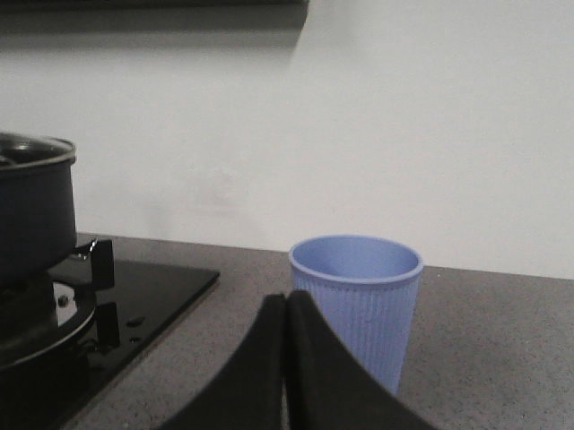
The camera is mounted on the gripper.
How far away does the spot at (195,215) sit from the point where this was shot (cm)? Approximately 62.6 cm
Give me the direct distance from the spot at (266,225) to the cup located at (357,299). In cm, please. Approximately 37.2 cm
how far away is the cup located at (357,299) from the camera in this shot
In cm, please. Approximately 23.9 cm
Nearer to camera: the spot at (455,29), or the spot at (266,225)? The spot at (455,29)
